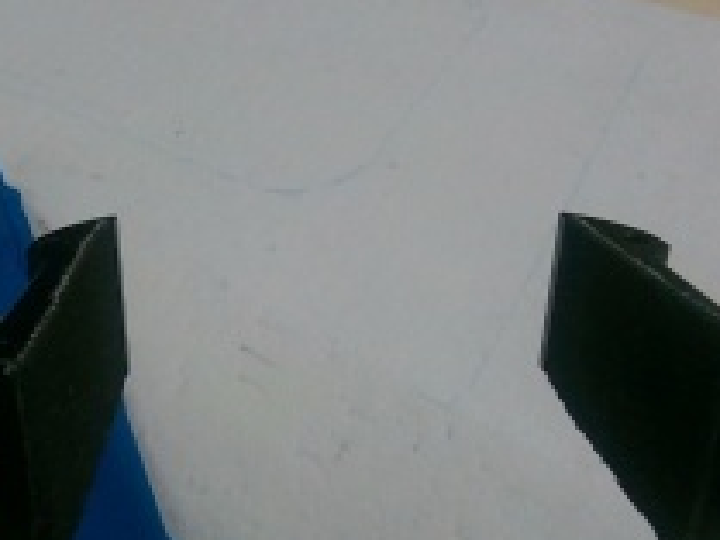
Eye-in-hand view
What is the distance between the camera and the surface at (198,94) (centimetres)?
31.5 cm.

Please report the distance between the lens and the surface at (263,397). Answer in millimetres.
216 mm.

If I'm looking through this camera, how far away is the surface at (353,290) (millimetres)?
245 mm.

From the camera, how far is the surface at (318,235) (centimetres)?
26.1 cm.

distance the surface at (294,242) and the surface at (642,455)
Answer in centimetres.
18.1 cm.

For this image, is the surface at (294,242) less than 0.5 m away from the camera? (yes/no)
Yes.

